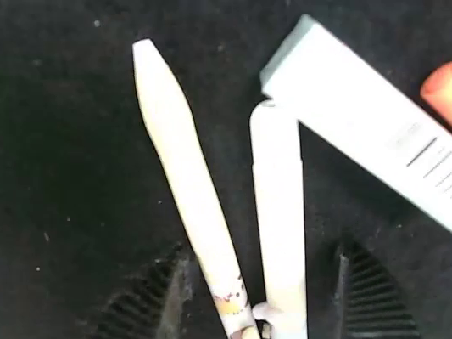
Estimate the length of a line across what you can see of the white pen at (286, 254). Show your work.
True size ≈ 1.3 cm
Endpoints: (261, 255), (304, 254)
Apparent size = √((304 − 261)² + (255 − 254)²) = 43 px
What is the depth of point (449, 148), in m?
0.09
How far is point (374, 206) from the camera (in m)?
0.11
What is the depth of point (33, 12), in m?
0.09
